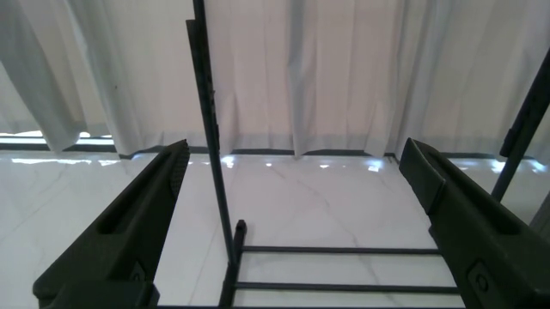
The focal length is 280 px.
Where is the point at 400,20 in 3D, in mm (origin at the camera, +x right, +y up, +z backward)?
(530, 578, -1164)

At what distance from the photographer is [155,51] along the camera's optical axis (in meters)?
1.307

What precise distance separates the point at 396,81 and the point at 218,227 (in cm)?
101.2

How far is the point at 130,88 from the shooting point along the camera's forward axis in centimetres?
140.1

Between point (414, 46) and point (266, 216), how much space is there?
957 mm

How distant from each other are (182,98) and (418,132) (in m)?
1.185

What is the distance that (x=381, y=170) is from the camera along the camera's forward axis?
139.2 centimetres

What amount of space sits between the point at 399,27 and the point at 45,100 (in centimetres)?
169.2

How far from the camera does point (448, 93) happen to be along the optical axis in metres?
1.318

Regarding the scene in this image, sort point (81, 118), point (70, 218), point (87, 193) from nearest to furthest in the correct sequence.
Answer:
1. point (70, 218)
2. point (87, 193)
3. point (81, 118)

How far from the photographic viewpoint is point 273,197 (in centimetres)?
122.4

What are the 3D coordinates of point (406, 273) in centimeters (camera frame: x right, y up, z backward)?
(41.9, -36.9, -87.6)

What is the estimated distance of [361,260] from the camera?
91.9 cm

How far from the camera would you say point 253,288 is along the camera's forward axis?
0.840 m

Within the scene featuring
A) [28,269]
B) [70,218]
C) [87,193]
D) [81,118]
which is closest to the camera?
[28,269]

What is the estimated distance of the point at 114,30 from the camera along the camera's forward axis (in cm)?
125.6

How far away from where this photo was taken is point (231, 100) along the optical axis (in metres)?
1.426

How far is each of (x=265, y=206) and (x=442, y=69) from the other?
1004 mm

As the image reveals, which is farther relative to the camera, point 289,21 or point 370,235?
point 289,21

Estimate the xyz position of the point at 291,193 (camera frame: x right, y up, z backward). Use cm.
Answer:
(7.8, -16.4, -124.4)

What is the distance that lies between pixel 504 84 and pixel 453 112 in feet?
0.767

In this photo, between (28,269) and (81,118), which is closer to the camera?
(28,269)

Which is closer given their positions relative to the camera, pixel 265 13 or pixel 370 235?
pixel 370 235
